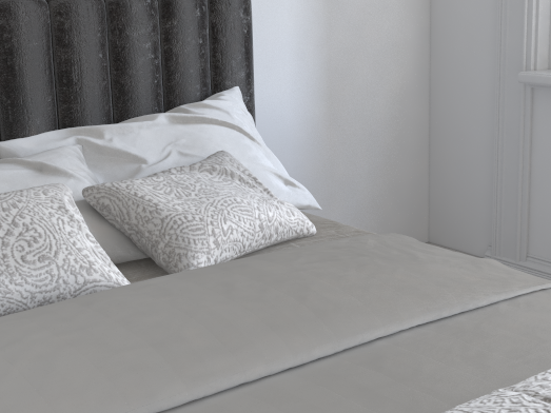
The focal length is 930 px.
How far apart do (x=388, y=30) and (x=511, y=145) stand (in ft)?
2.34

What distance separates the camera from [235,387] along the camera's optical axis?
1.54 metres

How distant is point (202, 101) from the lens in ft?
9.09

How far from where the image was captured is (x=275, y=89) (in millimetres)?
3647

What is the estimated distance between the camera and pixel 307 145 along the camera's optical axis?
3.79 metres

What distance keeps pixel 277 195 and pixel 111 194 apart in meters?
0.63

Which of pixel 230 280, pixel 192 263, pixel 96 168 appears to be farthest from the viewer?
pixel 96 168

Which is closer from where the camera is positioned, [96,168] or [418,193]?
[96,168]

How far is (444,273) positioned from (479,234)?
214cm

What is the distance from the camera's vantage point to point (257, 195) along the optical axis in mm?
2399

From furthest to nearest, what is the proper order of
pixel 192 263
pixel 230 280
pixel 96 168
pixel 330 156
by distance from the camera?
pixel 330 156 → pixel 96 168 → pixel 192 263 → pixel 230 280

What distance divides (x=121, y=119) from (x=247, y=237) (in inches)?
28.0

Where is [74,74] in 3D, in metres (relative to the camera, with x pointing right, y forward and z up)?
(-0.56, 2.63, 0.37)

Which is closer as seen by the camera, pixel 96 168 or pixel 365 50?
pixel 96 168

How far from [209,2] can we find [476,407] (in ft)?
6.15

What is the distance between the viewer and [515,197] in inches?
149

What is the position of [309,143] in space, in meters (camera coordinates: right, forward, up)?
(0.14, 3.79, 0.25)

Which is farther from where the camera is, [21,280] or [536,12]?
[536,12]

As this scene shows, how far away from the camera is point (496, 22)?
375 centimetres

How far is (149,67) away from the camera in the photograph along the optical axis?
2756 millimetres

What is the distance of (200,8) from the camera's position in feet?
9.27

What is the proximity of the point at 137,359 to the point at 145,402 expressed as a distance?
0.09 metres

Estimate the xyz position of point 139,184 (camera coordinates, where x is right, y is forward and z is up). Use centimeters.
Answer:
(-32, 223, 5)
